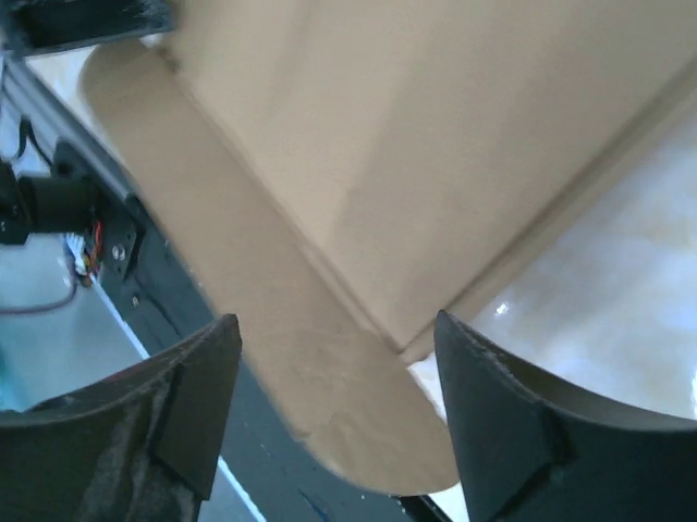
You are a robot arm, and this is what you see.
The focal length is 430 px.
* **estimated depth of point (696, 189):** 181 mm
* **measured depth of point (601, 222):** 202 mm
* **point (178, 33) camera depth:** 271 mm
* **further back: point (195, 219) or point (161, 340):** point (161, 340)
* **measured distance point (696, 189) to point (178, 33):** 297 mm
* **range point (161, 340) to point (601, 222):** 378 mm
